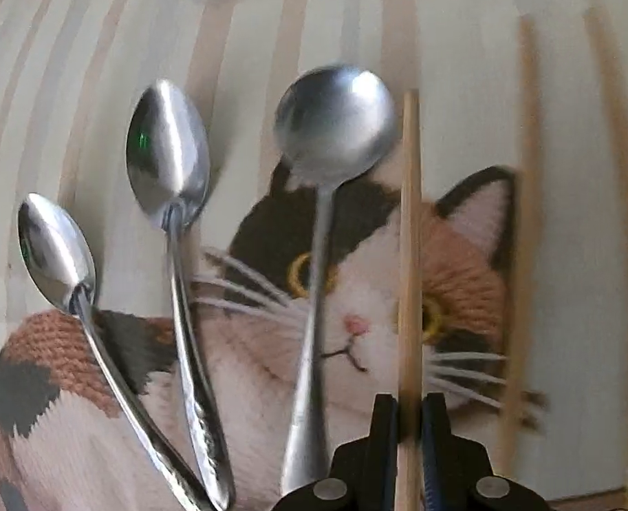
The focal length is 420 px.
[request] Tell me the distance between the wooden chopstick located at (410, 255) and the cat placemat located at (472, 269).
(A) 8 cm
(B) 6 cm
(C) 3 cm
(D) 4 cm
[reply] C
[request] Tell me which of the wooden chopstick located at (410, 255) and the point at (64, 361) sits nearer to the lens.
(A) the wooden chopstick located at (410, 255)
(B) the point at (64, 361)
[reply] A
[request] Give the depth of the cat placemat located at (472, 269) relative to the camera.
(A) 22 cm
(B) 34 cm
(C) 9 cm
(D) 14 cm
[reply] D
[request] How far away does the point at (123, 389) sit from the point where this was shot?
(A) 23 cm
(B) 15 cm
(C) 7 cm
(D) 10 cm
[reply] B
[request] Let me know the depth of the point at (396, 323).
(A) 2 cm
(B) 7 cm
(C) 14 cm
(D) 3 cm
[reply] C
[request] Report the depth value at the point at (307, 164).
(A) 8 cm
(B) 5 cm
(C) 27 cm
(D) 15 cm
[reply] D
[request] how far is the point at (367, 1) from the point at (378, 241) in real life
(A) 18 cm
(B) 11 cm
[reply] B
